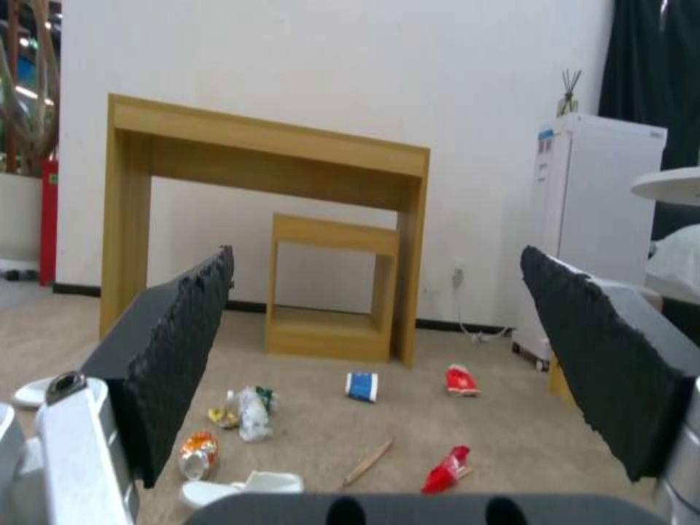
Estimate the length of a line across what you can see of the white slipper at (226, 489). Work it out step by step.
Actual span ≈ 25.5 cm
Edge pixels: (180, 497), (300, 478)
Span in pixels = sqrt((300 - 180)^2 + (497 - 478)^2) = 121 px
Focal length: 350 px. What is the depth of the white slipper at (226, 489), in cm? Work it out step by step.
Distance = focal length * actual span / span in pixels = 350 * 25.5 / 121 = 73.8 cm
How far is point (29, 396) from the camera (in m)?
0.976
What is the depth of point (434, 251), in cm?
225.5
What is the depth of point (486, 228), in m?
2.291
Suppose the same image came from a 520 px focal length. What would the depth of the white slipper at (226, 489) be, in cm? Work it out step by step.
Distance = focal length * actual span / span in pixels = 520 * 25.5 / 121 = 109.6 cm
